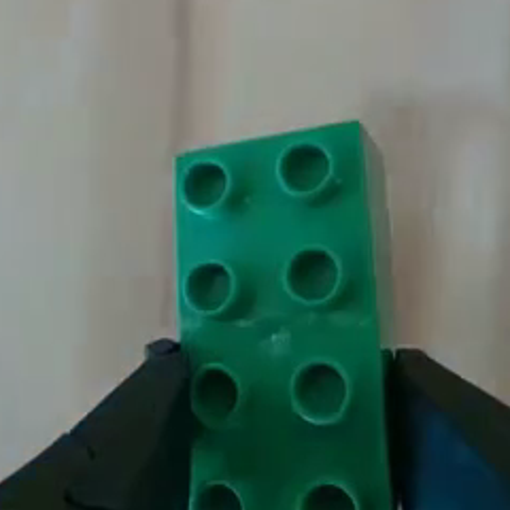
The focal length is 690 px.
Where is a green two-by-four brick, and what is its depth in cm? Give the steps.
Location: (283, 328)
Edges: (183, 349), (382, 342)
Span in pixels = √((382 − 183)² + (349 − 342)²) = 199 px
Physical span ≈ 2.8 cm
Depth = focal length × physical span ÷ span in pixels = 690 × 2.8 ÷ 199 = 9.7 cm
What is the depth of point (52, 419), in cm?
22.5
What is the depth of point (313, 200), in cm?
9.7
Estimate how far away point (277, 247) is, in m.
0.10
